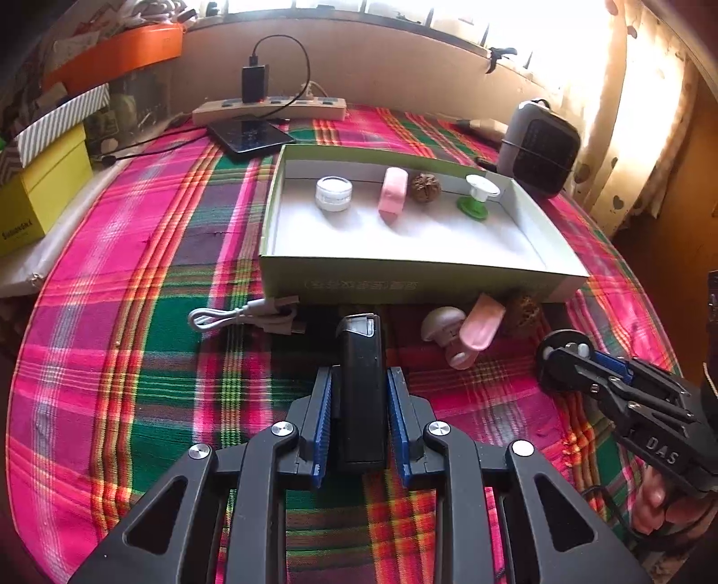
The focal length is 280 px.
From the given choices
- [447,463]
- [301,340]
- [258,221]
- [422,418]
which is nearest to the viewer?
[447,463]

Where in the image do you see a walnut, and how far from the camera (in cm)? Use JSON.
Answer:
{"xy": [425, 187], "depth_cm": 21.8}

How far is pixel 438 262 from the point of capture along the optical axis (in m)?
0.137

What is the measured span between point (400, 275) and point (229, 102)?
17.57 inches

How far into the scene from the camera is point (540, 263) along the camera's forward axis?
218 millimetres

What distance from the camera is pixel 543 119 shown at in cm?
23.5

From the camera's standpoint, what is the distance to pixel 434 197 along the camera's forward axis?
224 millimetres

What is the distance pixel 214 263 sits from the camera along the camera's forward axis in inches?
6.27

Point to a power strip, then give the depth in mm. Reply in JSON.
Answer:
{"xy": [269, 108], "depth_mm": 329}

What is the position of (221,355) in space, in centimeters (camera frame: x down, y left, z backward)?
(2.5, 7.0, -12.7)

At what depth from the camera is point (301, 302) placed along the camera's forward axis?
15.0 centimetres

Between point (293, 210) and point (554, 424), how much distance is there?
0.236 metres

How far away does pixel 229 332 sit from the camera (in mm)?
135

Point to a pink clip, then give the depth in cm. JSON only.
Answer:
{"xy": [393, 193], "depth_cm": 19.9}

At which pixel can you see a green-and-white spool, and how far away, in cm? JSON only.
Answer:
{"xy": [478, 198], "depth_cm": 22.6}

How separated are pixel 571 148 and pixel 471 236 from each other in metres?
0.257

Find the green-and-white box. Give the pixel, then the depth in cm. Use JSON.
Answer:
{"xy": [404, 281], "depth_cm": 14.8}

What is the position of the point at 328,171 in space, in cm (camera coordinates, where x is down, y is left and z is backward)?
(-12.1, 2.7, -22.7)

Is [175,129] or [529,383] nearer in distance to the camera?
[529,383]

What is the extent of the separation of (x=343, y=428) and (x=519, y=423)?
102 millimetres

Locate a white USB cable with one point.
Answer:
(242,315)

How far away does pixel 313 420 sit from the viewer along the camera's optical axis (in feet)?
0.274

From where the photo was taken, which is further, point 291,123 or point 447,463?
point 291,123
